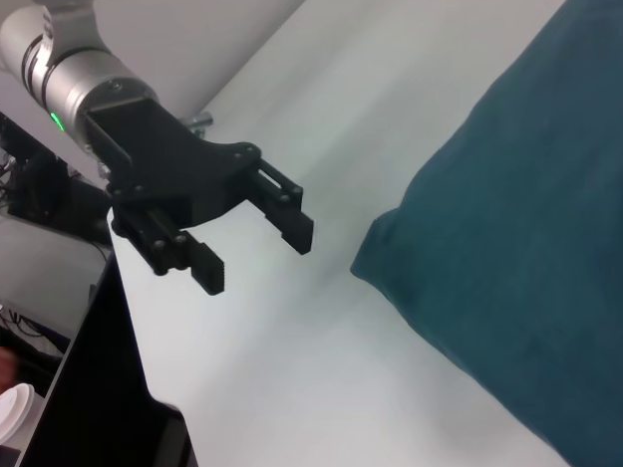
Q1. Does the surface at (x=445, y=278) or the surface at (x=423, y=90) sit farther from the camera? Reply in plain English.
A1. The surface at (x=423, y=90) is deeper.

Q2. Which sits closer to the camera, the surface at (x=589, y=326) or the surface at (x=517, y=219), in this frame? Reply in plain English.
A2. Closer: the surface at (x=589, y=326)

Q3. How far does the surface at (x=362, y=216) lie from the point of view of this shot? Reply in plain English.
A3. 0.441 m.

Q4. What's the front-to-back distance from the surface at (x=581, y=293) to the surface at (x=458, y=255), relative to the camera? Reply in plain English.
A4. by 0.064 m

